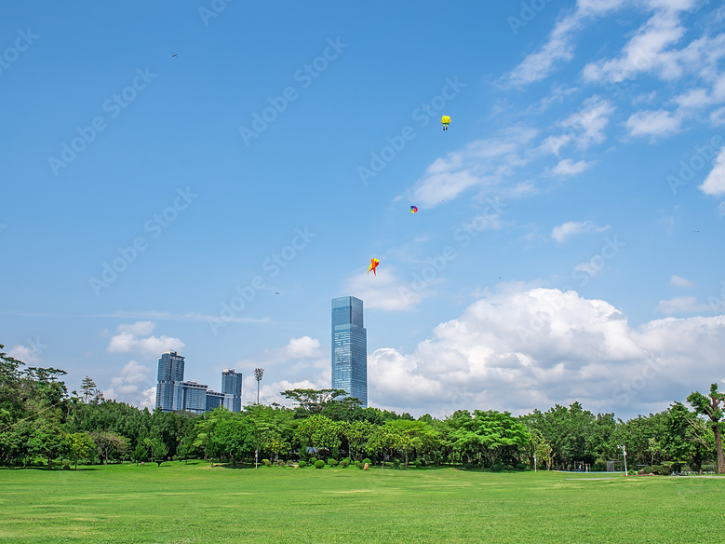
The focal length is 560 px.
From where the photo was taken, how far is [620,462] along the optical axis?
79153 millimetres

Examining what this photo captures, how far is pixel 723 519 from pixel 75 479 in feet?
163

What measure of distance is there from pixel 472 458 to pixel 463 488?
38.7 metres

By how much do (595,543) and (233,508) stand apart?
48.2 feet

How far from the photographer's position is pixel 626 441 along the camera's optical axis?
76.6 meters

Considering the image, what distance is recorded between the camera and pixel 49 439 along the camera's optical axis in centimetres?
6451

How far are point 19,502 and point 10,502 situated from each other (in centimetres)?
34

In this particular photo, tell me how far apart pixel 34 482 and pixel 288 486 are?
20.4 metres

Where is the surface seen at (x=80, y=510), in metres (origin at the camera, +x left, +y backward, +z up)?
(11.00, -21.48, -9.28)

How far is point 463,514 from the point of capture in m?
20.1

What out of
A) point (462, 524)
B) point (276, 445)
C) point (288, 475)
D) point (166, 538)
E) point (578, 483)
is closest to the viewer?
point (166, 538)

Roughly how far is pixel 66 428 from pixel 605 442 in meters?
75.1

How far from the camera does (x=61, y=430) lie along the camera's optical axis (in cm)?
7095

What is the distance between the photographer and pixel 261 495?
104 feet

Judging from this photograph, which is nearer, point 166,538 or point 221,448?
point 166,538

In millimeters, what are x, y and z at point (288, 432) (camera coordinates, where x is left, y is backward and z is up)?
(10232, -77289, -22303)

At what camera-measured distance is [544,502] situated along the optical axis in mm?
24736

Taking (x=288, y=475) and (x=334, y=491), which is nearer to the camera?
(x=334, y=491)

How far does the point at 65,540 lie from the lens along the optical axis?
44.9ft

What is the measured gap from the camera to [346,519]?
1864 centimetres

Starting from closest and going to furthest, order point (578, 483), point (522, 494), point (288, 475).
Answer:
point (522, 494), point (578, 483), point (288, 475)

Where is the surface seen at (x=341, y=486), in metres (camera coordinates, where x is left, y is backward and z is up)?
(1.64, -42.09, -16.20)

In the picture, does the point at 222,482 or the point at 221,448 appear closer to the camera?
the point at 222,482
